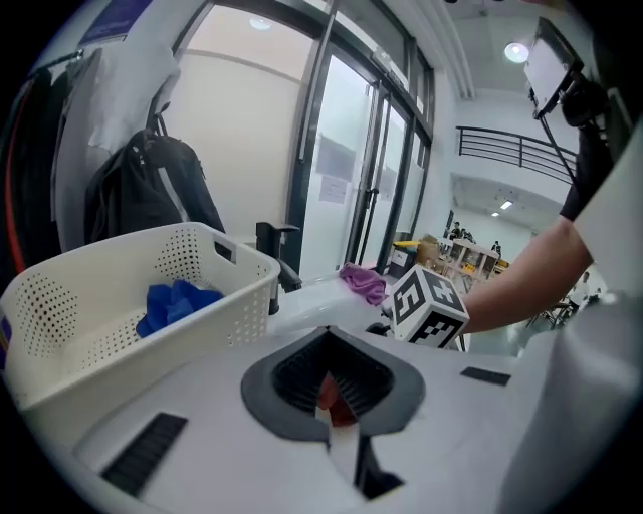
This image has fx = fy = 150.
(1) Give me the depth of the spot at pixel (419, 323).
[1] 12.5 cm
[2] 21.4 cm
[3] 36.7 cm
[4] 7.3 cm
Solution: [1] 12.5 cm
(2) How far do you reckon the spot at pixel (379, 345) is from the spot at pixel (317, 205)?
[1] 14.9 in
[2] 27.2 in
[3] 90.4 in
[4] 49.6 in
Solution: [4] 49.6 in
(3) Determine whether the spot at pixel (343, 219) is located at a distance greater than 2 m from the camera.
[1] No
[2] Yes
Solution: [1] No
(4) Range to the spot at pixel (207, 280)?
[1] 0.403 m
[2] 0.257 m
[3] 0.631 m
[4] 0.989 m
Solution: [2] 0.257 m
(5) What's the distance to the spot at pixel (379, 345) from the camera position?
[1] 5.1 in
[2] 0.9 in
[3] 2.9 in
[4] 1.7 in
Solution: [3] 2.9 in
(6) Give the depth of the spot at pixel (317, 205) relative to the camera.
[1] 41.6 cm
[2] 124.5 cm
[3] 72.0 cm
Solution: [2] 124.5 cm
